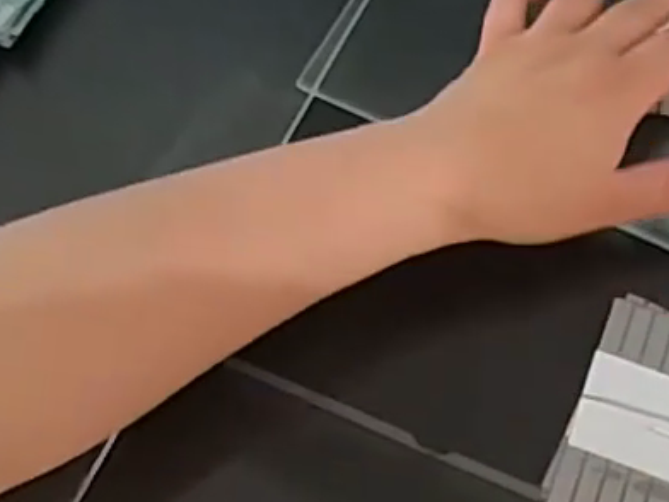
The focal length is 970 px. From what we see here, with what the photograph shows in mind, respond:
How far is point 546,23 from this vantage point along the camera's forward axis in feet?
1.160

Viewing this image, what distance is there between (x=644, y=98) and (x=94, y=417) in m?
0.210

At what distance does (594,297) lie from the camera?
90.7 centimetres

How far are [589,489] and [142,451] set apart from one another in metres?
0.579

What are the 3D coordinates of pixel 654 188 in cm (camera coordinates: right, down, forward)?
(11.3, -2.2, 33.1)

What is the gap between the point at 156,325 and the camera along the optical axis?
12.45 inches

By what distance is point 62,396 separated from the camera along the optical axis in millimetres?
301

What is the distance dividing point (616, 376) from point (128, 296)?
0.546ft

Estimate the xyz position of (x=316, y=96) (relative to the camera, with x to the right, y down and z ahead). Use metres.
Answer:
(-0.007, -0.063, 0.391)

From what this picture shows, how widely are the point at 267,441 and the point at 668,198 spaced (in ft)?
2.146

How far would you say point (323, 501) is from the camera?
0.937 meters

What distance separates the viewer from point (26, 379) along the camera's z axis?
11.55 inches

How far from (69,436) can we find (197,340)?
0.047 metres

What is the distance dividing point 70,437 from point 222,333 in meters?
0.054

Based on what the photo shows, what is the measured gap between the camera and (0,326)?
0.946ft

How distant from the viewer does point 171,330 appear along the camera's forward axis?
318mm

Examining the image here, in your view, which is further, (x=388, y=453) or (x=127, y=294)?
(x=388, y=453)

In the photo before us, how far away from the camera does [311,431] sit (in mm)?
922

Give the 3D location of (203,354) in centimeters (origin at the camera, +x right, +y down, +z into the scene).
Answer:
(-4.1, 3.3, 32.5)
